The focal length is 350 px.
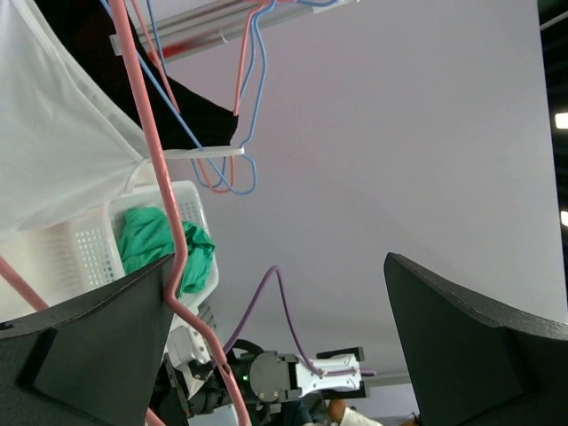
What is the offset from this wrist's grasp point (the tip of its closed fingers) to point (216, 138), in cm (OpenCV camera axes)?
(-8.1, -11.3, 26.7)

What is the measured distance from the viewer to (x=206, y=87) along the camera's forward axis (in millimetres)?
875

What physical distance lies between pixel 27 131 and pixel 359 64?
68.5 cm

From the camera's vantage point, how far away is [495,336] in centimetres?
7.1

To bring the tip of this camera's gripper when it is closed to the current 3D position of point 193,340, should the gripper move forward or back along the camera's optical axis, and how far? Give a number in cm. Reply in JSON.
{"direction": "forward", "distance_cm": 22.8}

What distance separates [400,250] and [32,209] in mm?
775

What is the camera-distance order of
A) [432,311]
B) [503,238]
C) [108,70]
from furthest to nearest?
[503,238]
[108,70]
[432,311]

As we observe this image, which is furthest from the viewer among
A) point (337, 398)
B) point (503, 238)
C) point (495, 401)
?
point (503, 238)

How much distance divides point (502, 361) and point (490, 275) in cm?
94.3

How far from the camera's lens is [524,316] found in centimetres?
8.1

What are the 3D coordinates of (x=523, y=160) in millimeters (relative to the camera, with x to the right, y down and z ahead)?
(551, -135, 800)

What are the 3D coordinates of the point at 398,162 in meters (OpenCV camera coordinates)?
(0.275, -0.135, 0.846)

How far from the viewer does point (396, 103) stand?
816 mm

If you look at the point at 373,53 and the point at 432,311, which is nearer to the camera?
the point at 432,311

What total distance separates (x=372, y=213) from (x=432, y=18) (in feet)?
1.507

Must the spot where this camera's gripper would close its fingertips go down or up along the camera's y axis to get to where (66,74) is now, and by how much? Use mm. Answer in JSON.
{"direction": "up", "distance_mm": 159}

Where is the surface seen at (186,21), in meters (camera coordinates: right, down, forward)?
(-0.128, -0.255, 0.447)

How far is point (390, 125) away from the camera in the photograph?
0.829 metres

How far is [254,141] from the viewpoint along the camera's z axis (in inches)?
34.97

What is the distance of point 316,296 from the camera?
0.960 meters

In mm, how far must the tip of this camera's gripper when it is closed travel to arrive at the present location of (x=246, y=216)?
795

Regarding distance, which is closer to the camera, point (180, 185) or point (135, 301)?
point (135, 301)

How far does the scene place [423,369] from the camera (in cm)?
10.8

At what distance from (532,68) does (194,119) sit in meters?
0.764

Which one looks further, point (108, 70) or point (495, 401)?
point (108, 70)

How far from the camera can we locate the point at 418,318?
112 mm

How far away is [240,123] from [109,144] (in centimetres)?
52.5
